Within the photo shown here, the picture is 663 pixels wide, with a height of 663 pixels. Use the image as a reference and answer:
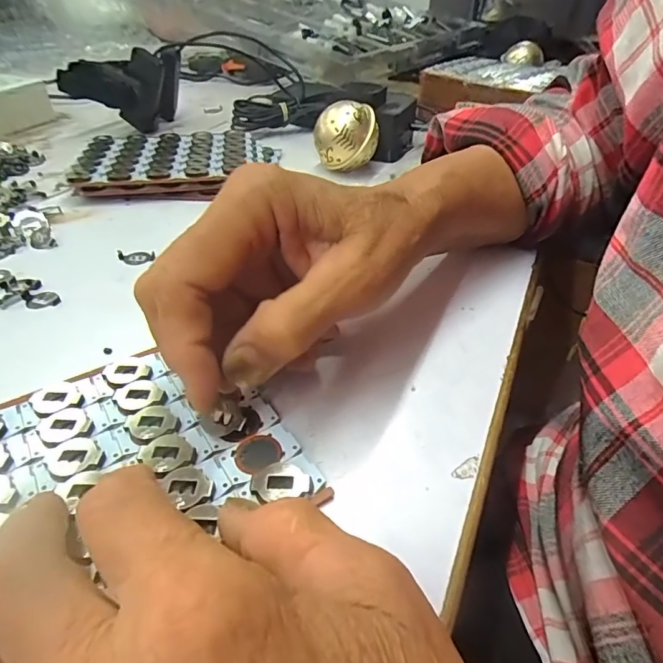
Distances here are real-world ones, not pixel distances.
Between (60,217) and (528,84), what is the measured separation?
1.503 feet

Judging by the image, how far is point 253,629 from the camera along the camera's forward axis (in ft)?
0.294

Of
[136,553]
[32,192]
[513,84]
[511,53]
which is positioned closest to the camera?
[136,553]

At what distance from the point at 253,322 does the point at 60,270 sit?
0.617ft

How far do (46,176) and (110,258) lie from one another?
0.174 metres

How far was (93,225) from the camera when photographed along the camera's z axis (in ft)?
1.105

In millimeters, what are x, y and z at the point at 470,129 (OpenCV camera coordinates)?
(85, -123, 285)

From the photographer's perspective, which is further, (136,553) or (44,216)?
(44,216)

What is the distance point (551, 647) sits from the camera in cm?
23.7

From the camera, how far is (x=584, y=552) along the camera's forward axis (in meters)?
0.205

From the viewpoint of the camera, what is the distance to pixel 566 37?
1097mm

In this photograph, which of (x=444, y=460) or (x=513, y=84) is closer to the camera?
(x=444, y=460)

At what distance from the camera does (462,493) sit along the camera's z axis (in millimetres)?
177

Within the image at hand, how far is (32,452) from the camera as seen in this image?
0.184 m

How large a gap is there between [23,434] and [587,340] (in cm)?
25.1

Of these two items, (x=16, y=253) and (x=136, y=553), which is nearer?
(x=136, y=553)

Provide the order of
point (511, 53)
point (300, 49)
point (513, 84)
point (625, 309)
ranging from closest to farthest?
1. point (625, 309)
2. point (513, 84)
3. point (300, 49)
4. point (511, 53)

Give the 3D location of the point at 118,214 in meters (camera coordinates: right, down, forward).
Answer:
(-0.162, -0.089, 0.356)

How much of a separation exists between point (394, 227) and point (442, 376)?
7.6 centimetres

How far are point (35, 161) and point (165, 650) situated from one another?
1.545 ft

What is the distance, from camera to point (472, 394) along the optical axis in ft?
0.702

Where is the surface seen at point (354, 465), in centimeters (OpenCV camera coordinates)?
(0.9, 5.3, 18.5)

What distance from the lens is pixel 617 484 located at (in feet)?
0.640
